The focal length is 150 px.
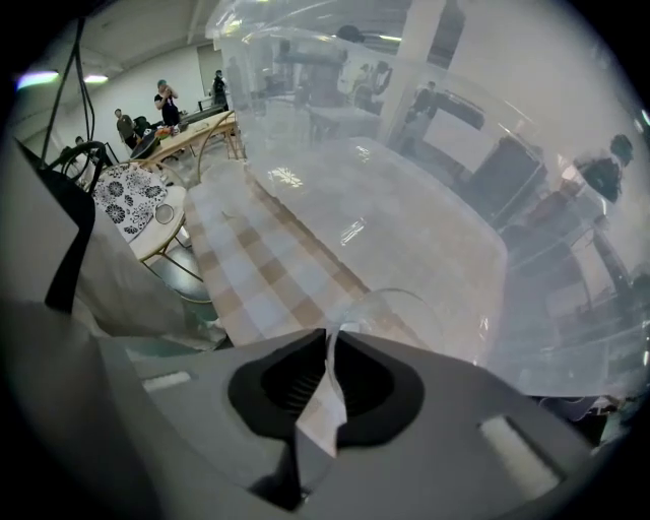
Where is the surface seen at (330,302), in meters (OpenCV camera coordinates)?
(0.001, 0.059, 0.191)

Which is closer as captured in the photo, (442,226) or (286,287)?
(286,287)

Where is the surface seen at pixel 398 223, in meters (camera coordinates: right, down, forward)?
(0.132, -0.061, 0.275)

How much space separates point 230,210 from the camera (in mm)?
243

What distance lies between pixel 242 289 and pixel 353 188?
28.5 cm

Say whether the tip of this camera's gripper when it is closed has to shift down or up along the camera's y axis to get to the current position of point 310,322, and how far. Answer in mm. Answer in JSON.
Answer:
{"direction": "down", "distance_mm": 27}

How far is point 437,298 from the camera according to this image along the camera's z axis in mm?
211

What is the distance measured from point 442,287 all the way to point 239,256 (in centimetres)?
32.5

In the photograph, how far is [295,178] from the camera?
0.308 meters

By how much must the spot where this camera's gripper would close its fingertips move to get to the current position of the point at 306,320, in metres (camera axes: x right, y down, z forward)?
(-0.021, 0.025, 0.069)

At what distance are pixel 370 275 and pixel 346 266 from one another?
0.036 meters

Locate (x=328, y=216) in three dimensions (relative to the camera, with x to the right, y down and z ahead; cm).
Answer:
(-0.2, -6.8, 26.1)

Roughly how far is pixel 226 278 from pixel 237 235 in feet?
0.243

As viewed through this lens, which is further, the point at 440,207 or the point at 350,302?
the point at 440,207

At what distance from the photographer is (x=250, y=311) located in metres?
0.170

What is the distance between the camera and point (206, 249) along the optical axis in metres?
0.200

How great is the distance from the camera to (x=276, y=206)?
261 mm

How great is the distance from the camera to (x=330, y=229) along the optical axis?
0.249 meters

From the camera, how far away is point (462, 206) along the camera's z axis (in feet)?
1.165

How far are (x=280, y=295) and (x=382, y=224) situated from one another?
207mm

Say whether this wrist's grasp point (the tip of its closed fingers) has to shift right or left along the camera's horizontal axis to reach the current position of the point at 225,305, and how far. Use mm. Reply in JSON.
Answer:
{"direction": "left", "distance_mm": 124}

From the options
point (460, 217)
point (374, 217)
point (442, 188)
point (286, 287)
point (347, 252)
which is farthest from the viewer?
point (442, 188)

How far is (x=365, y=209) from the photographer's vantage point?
28.2cm

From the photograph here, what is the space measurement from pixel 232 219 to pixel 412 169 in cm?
51.1

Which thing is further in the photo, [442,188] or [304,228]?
[442,188]

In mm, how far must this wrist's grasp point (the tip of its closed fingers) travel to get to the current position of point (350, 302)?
95

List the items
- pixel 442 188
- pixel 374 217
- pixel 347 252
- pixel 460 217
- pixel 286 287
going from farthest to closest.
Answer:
pixel 442 188, pixel 460 217, pixel 374 217, pixel 347 252, pixel 286 287
